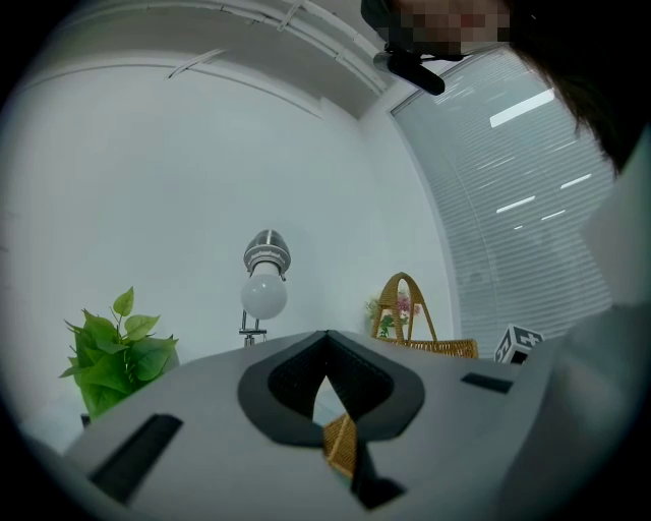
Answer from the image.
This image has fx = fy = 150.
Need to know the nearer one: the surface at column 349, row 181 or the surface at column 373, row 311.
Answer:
The surface at column 373, row 311 is closer.
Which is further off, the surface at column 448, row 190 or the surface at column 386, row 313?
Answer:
It would be the surface at column 448, row 190.
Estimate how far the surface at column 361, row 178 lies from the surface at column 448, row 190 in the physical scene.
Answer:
Around 47.9 cm, point to point.
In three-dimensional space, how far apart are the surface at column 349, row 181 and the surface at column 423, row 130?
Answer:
Somewhere around 62.1 cm.
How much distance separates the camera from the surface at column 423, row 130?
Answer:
69.1 cm from the camera.
